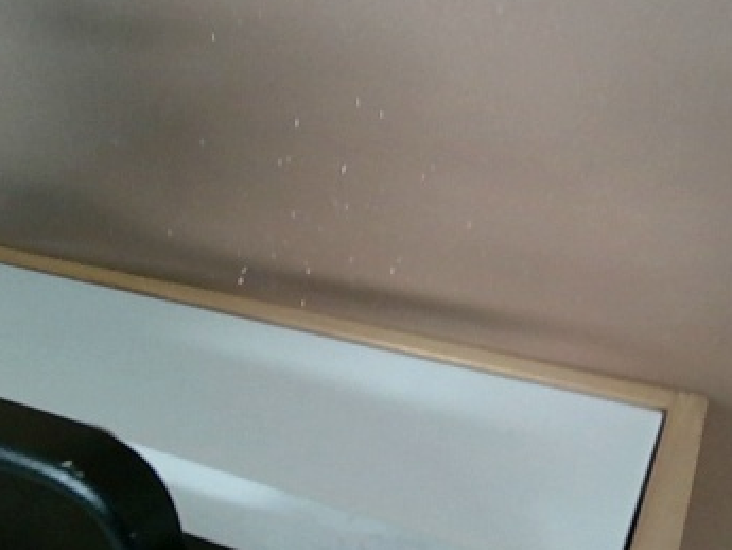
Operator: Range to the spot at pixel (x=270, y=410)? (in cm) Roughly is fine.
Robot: 26cm
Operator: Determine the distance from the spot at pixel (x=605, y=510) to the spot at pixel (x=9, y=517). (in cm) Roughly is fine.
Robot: 14cm
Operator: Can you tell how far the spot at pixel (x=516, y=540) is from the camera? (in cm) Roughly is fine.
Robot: 20cm
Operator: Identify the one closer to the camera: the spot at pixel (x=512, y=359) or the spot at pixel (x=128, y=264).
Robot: the spot at pixel (x=512, y=359)
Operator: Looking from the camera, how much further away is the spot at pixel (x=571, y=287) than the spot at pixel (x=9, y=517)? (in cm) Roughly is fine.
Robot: 8cm
